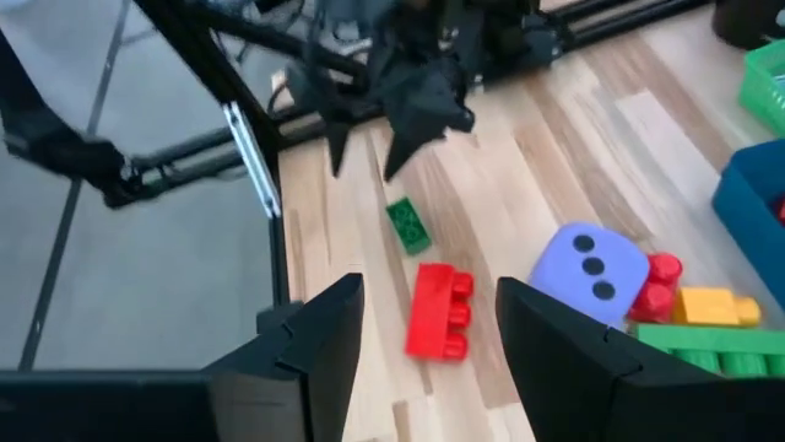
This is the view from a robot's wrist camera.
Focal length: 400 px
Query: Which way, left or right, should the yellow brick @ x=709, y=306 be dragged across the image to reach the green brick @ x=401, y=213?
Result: left
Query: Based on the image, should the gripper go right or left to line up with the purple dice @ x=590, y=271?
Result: right
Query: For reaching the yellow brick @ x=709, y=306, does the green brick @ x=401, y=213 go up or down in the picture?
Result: down
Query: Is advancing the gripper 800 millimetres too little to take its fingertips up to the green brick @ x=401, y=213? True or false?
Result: false
